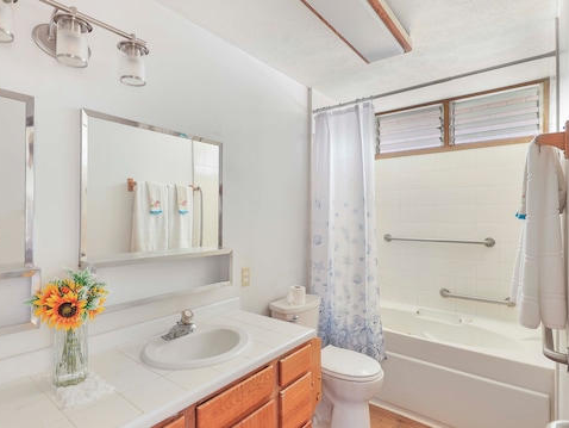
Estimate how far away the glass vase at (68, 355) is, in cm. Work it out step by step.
Edges: (70, 329), (70, 386)
Real size ≈ 19.1 cm
Apparent size = 386 − 329 = 57 px
Focal length ≈ 320 px
Distance from the camera = focal length × real size / apparent size = 320 × 19.1 / 57 = 107.2 cm
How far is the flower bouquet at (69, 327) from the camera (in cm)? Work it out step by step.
Edges: (68, 271), (67, 386)
Real size ≈ 38.8 cm
Apparent size = √((68 − 67)² + (386 − 271)²) = 115 px
Distance from the camera = focal length × real size / apparent size = 320 × 38.8 / 115 = 108.0 cm
